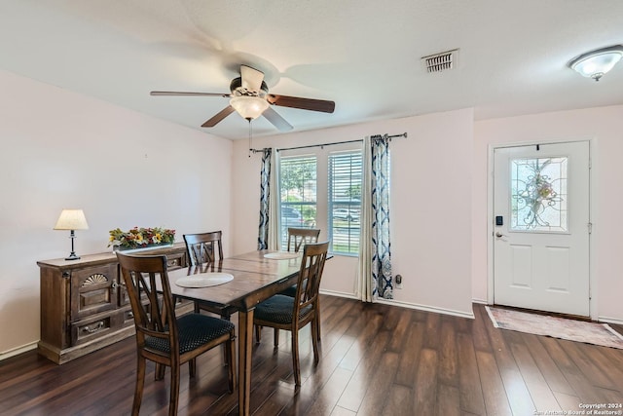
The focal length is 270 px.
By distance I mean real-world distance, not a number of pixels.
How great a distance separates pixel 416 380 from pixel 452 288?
1.60m

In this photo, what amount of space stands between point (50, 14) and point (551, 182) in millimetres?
4901

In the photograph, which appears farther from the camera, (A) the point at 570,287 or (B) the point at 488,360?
(A) the point at 570,287

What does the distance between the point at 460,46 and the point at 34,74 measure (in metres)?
3.52

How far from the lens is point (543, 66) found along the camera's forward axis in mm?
2240

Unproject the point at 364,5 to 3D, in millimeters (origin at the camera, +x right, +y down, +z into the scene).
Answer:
(303, -1155, 1554)

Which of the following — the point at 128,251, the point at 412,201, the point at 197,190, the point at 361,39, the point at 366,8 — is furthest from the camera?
the point at 197,190

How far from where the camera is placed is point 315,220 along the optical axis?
164 inches

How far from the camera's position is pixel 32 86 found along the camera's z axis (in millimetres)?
2467

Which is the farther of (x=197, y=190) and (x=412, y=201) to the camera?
(x=197, y=190)

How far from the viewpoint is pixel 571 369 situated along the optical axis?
2154mm

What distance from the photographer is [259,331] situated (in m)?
2.63

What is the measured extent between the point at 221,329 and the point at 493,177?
3676mm

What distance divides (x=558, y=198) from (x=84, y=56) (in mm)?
5027

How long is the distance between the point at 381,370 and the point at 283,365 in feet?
2.55

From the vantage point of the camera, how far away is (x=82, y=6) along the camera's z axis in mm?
1565

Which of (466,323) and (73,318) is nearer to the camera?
(73,318)

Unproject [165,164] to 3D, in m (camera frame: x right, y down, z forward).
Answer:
(-1.97, -0.59, 3.69)

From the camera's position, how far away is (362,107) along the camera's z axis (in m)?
3.21

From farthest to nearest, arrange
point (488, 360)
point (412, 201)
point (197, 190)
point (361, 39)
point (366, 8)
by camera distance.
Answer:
point (197, 190) > point (412, 201) > point (488, 360) > point (361, 39) > point (366, 8)

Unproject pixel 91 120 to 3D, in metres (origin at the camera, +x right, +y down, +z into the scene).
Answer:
(-2.33, -0.93, 2.89)

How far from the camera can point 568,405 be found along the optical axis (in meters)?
1.77

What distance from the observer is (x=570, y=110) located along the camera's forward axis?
3.24 metres
